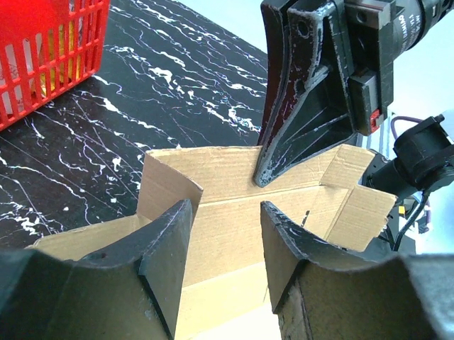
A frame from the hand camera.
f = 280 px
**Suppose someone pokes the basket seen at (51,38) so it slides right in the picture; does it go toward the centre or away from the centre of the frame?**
toward the centre

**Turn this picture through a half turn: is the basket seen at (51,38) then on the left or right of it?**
right

